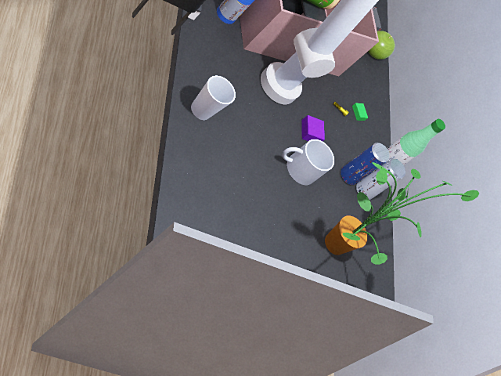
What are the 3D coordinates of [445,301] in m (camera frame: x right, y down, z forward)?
(0.528, 0.306, 2.607)

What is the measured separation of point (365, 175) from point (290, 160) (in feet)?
0.67

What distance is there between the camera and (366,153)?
2.32 meters

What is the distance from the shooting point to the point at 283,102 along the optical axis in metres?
2.39

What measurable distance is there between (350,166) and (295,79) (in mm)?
252

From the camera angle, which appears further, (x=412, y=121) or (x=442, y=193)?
(x=412, y=121)

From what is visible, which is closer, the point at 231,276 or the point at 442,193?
the point at 231,276

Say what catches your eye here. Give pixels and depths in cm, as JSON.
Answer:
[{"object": "block", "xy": [359, 111], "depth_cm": 252.3}, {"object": "can", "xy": [365, 164], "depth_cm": 233.0}]

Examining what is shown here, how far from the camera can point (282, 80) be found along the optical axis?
2.36 m

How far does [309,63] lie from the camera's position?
225.7cm

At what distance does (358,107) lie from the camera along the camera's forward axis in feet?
8.29

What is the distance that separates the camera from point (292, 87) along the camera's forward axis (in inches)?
93.45

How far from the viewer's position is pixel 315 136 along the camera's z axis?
237.3cm

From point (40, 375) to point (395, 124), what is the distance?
1.39 metres

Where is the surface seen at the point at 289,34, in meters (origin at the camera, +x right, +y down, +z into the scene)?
(0.096, -0.377, 2.379)

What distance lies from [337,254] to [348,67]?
23.31 inches

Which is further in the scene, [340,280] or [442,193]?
[442,193]

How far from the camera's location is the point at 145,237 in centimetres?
279.1
